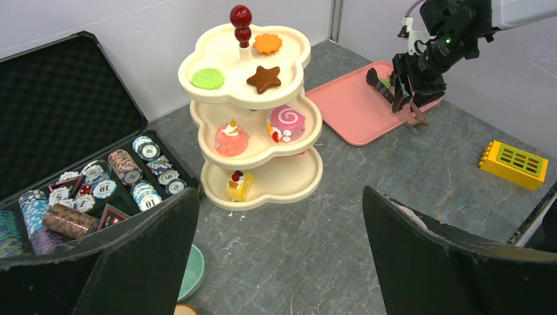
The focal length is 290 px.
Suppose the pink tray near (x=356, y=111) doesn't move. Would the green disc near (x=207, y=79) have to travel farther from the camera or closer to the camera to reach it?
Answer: farther
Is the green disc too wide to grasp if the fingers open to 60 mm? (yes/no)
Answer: no
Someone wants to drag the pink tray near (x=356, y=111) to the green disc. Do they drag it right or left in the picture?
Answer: left
